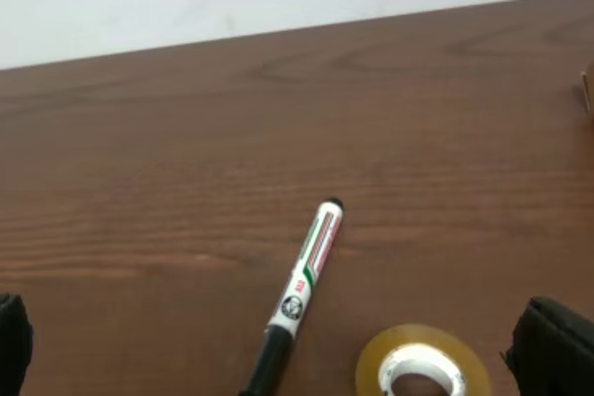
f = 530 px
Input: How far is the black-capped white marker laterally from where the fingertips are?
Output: Right 0.009 m
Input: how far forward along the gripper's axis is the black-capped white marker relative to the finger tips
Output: 0.122 m
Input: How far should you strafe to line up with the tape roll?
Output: Right 0.069 m
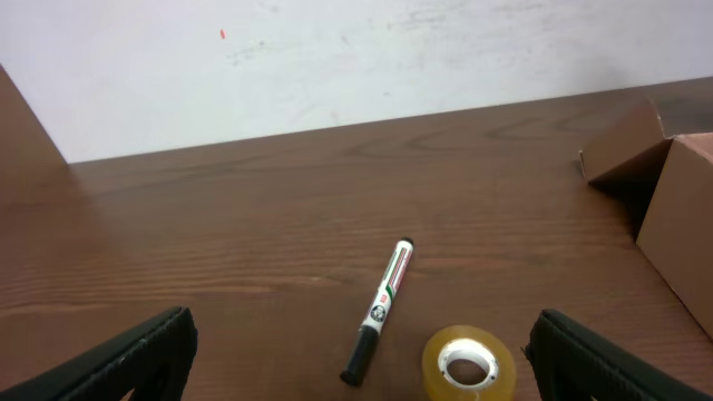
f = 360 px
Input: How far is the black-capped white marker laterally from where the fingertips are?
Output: Right 0.009 m
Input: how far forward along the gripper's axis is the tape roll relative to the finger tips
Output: 0.097 m
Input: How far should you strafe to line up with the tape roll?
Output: Right 0.067 m
